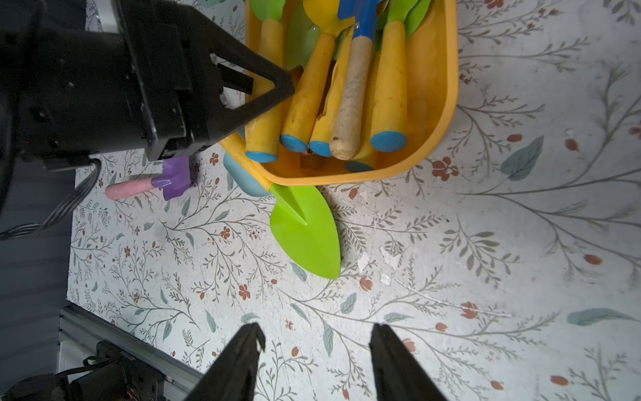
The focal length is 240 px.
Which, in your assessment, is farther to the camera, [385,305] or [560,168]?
[385,305]

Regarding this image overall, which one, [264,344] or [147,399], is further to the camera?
[147,399]

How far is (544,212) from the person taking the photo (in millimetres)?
172

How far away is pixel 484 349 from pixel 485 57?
21.1cm

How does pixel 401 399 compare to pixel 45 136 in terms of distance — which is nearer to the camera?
pixel 401 399

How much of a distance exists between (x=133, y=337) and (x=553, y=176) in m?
0.585

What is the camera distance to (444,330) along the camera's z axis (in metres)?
0.195

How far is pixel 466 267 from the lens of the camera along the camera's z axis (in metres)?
0.190

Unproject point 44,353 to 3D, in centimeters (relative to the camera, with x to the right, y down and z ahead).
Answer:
(-62.1, 32.2, 52.7)

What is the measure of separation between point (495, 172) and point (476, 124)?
3.9 centimetres

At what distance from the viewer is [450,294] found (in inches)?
7.66

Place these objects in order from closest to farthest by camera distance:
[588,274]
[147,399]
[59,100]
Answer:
1. [59,100]
2. [588,274]
3. [147,399]

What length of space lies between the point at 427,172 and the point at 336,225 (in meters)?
0.093

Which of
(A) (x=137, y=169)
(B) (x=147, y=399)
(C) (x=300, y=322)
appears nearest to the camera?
(C) (x=300, y=322)

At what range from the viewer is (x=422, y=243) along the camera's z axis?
0.206 m

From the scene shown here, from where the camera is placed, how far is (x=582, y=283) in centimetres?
16.2

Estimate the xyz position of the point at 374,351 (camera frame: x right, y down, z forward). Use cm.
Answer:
(2.1, 5.4, 9.2)

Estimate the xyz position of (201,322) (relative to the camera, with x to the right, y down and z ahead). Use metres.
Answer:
(-0.164, 0.156, 0.326)

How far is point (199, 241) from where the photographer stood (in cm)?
33.6

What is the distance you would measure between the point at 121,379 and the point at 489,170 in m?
0.570

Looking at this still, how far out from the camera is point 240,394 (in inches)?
2.95

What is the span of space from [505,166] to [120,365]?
58.3 cm

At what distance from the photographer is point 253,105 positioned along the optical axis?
0.158 meters
